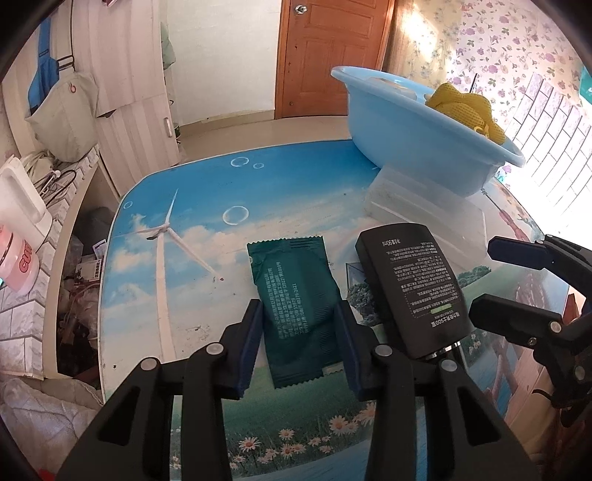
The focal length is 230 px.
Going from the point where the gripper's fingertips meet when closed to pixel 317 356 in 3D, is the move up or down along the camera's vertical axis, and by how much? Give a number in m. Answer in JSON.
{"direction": "down", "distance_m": 0.024}

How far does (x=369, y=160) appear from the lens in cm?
24.4

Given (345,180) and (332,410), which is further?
(345,180)

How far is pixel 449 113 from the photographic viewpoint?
19.0 cm

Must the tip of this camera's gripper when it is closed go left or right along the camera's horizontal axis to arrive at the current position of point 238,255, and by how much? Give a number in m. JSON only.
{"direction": "left", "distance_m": 0.040}

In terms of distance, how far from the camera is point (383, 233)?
141 mm

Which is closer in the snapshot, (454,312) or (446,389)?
(446,389)

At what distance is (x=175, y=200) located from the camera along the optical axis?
18.5 centimetres

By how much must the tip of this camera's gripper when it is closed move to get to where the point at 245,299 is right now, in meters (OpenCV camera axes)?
(-0.032, -0.003, 0.004)

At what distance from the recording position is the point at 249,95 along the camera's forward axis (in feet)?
4.24

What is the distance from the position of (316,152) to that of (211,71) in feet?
4.59

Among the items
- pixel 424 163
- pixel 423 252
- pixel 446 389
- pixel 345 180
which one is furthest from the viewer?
pixel 345 180

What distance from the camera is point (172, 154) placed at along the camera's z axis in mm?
873

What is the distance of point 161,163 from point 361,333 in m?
1.09

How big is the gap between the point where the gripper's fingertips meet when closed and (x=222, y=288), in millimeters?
49

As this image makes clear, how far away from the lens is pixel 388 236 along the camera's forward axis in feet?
0.46

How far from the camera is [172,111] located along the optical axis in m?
1.14

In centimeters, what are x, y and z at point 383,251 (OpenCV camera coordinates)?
(5.3, 0.2, 13.3)

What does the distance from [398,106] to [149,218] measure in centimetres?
23.1

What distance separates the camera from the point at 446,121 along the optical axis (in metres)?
0.12

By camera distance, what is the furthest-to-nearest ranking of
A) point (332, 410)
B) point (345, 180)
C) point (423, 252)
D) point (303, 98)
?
point (303, 98), point (345, 180), point (423, 252), point (332, 410)

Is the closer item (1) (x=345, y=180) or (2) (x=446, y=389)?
(2) (x=446, y=389)

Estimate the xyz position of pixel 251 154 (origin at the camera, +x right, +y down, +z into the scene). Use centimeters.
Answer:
(-5.2, -10.5, 23.6)

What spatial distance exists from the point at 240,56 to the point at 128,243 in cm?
151.0

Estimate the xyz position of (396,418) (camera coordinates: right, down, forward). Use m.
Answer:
(0.027, 0.047, 0.045)

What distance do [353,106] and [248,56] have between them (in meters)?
1.42

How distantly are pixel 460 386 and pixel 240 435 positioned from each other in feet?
0.34
